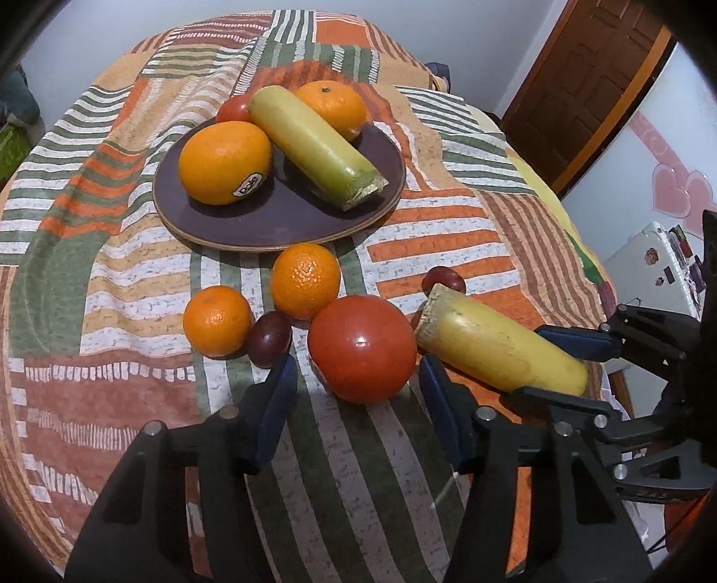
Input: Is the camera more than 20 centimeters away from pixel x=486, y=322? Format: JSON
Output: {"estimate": false}
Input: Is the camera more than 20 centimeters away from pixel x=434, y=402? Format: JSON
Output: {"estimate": false}
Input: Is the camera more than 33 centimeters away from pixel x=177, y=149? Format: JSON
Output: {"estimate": false}
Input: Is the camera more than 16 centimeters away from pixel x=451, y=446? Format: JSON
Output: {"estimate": false}
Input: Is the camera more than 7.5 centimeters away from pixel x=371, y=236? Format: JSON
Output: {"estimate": true}
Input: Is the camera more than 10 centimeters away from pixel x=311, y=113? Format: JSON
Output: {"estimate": true}
